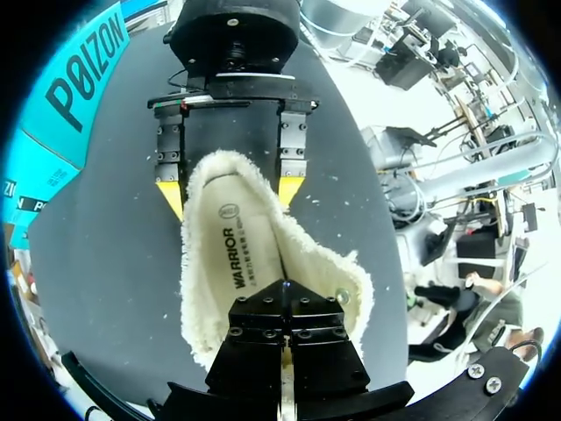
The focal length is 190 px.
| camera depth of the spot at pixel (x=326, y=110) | 22.2 centimeters |
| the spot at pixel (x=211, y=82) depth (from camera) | 9.7 centimeters |
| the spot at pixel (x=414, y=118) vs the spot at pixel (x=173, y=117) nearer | the spot at pixel (x=173, y=117) |
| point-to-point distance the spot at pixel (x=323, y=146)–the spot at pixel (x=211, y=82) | 14.8 centimeters |
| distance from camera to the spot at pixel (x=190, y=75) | 9.8 centimeters |
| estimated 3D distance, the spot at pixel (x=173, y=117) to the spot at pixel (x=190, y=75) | 3.6 centimeters |
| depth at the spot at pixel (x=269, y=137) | 19.2 centimeters |
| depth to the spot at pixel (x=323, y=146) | 20.9 centimeters |
